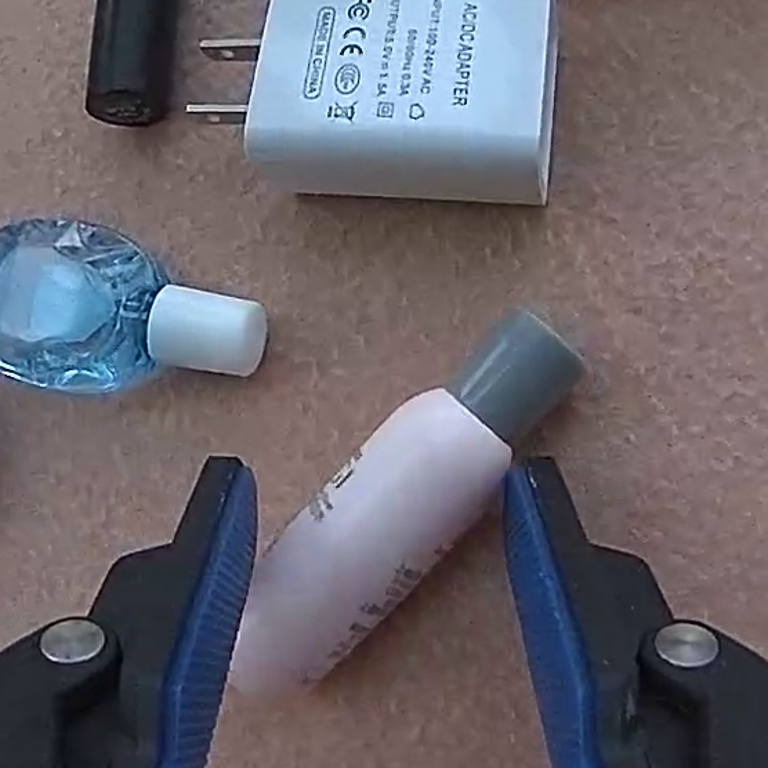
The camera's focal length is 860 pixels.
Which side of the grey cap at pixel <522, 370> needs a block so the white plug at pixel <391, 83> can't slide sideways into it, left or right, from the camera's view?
left
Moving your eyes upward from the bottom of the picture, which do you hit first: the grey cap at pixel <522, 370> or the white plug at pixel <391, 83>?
the grey cap
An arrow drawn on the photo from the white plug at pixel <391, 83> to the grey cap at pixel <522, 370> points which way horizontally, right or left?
right
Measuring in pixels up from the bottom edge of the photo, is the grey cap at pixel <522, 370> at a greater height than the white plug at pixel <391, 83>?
no
